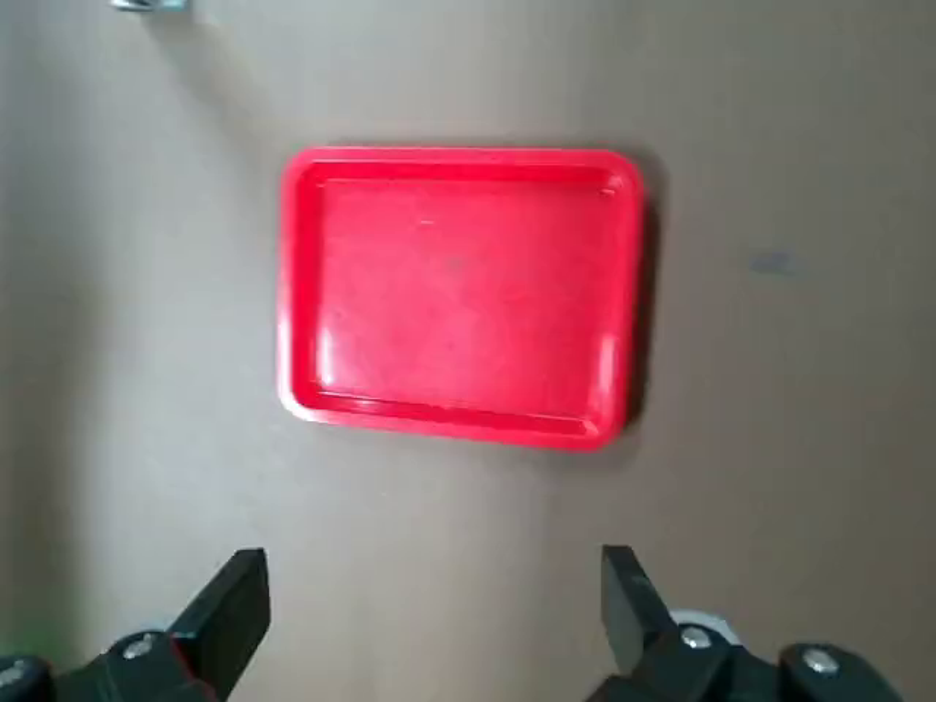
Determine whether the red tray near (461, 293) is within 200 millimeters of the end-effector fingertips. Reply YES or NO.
NO.

